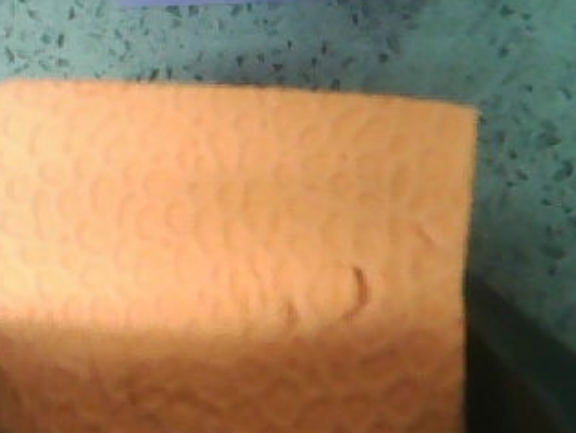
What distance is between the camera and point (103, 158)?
10.1 centimetres

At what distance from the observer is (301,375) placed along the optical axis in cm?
9.9

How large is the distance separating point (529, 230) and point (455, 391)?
0.240 ft

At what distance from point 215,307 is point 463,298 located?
0.088 feet

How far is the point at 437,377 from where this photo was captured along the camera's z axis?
0.100 meters

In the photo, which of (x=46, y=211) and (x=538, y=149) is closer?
(x=46, y=211)

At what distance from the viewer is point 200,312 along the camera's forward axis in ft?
0.325

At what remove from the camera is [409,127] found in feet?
0.337

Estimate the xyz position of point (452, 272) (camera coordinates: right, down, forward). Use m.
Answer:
(0.018, 0.006, 0.101)

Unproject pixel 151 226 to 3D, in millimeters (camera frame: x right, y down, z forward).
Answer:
(-15, 1, 100)

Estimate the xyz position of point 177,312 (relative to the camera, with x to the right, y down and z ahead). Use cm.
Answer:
(-1.2, 1.0, 9.9)

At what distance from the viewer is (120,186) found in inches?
3.96

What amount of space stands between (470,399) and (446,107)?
32 mm

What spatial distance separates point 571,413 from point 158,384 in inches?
1.61

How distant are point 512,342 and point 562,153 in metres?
0.080

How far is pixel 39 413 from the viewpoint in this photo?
98 mm

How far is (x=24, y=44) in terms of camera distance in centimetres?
17.1

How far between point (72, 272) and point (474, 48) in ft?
0.327

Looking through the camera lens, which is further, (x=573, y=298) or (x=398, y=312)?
(x=573, y=298)

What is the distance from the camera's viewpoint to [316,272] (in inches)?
3.94

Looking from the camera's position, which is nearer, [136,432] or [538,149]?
[136,432]
